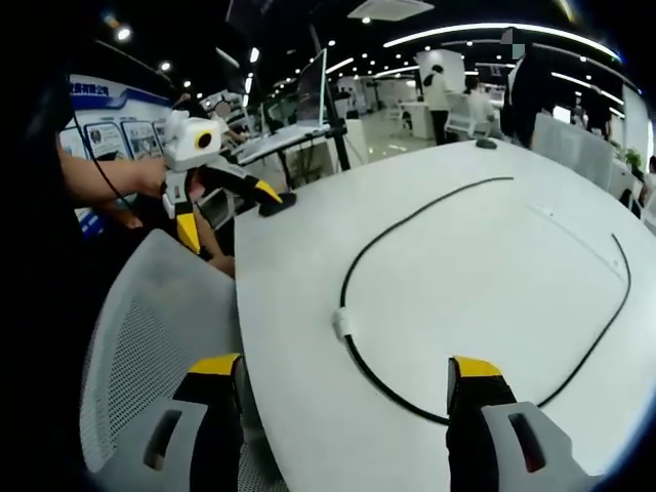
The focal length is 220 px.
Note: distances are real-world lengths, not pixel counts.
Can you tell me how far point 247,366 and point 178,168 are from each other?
0.852 feet

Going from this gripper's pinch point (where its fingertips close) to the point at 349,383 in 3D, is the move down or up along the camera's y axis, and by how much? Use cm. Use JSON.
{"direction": "down", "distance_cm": 6.2}

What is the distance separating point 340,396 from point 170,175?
32.2 cm

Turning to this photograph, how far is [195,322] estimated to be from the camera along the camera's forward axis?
0.758 ft

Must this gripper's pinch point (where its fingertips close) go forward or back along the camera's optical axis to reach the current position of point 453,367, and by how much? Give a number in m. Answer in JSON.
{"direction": "back", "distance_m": 0.041}

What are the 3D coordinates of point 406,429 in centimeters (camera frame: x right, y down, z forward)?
(5.9, 15.1, 13.4)

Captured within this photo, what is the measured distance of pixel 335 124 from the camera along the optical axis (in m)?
0.621

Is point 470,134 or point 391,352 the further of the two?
point 470,134

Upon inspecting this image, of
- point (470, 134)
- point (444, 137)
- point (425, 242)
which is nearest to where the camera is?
point (425, 242)

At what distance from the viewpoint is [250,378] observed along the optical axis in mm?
201

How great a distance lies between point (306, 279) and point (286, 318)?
0.067 m

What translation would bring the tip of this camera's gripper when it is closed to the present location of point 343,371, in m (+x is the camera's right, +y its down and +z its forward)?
(0.003, 0.054, 0.068)

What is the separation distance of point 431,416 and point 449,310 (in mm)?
121

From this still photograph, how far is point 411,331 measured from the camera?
0.211 m

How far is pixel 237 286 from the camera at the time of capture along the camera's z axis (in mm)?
326

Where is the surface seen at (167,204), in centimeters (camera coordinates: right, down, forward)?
(-19.7, -5.8, 19.1)

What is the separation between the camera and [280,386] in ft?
0.622

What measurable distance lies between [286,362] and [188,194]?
0.762ft

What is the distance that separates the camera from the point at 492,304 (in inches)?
8.00

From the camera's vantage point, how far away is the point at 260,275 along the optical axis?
1.100ft

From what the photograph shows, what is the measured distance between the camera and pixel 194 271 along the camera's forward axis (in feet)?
0.923

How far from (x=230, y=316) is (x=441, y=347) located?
0.285m

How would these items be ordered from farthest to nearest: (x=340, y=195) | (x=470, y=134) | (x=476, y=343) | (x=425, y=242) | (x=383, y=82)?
(x=383, y=82) > (x=470, y=134) > (x=340, y=195) > (x=425, y=242) > (x=476, y=343)

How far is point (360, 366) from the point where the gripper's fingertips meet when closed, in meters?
0.087

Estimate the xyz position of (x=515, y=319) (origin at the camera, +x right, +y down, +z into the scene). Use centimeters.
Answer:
(20.4, 7.4, 17.9)

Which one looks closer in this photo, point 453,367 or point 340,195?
point 453,367
